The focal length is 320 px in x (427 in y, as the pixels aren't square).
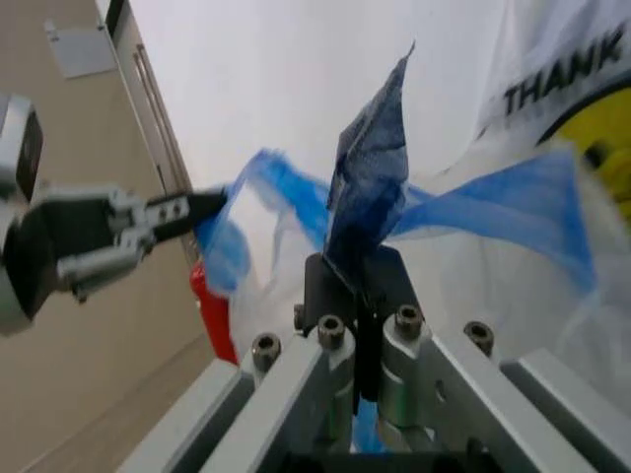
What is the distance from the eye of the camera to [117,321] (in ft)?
6.385

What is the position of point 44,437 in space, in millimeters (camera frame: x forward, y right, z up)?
(1685, -1419, -795)

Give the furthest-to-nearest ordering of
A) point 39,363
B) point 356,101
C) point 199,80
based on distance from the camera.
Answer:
1. point 39,363
2. point 199,80
3. point 356,101

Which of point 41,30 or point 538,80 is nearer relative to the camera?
point 538,80

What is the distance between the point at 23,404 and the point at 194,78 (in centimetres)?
179.5

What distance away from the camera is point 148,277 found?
6.883 ft

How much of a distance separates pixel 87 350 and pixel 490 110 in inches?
85.94

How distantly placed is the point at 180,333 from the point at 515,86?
2315 millimetres

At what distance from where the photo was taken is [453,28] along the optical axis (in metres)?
0.348

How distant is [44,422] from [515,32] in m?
2.299

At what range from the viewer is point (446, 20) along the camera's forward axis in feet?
1.149

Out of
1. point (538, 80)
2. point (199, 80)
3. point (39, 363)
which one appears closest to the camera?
point (538, 80)

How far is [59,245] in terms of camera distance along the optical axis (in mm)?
180

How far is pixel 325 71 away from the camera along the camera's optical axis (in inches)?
18.49

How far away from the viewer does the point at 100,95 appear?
1955mm

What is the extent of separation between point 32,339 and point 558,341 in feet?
7.252

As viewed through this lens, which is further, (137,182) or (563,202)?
(137,182)

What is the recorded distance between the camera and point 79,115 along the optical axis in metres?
1.865

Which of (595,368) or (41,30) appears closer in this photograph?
(595,368)

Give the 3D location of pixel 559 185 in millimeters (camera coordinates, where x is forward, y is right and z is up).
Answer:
(293, 228, 36)

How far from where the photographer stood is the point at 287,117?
1.782 feet

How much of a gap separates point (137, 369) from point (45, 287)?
6.996ft

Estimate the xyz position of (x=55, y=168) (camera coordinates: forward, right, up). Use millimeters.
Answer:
(1761, -1423, 284)
